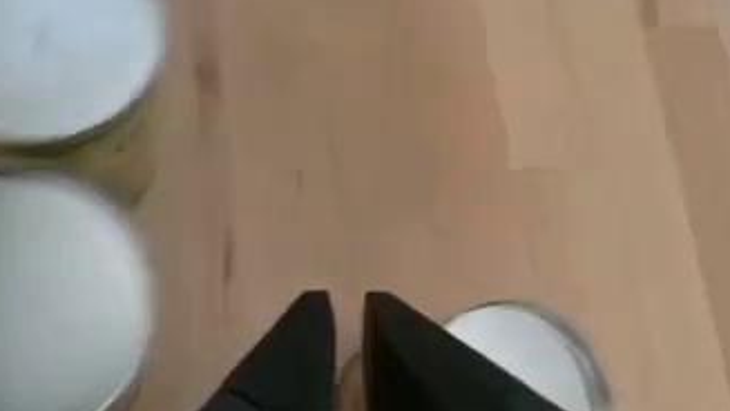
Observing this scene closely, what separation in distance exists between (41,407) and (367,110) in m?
0.241

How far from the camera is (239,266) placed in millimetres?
320

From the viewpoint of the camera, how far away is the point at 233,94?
345 mm

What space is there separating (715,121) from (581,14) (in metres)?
0.094

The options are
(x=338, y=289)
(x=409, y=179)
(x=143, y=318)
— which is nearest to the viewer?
(x=143, y=318)

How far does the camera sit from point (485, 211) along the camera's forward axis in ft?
1.200

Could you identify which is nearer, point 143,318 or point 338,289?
point 143,318

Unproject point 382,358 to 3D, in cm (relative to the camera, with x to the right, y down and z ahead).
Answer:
(0.2, 1.9, 9.0)

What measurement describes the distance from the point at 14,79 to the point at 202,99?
0.546ft

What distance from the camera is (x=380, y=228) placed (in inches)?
13.63

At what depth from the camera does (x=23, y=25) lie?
7.05 inches

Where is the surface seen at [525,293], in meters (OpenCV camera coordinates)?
(0.075, 0.042, 0.358)

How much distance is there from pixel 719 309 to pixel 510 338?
19.3cm

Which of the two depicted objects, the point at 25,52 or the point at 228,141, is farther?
the point at 228,141

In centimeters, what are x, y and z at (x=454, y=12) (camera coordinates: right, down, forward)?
(4.6, -10.3, 39.7)

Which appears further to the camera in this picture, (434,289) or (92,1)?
(434,289)

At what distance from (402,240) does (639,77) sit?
0.174 m

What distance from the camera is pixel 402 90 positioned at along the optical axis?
14.68 inches

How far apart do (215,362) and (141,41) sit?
0.160 metres

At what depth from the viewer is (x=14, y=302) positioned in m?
0.160

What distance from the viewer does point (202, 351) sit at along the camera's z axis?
0.303 meters

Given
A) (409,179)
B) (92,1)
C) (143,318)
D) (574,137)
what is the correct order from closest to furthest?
(143,318) → (92,1) → (409,179) → (574,137)

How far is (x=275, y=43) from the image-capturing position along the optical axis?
360 millimetres
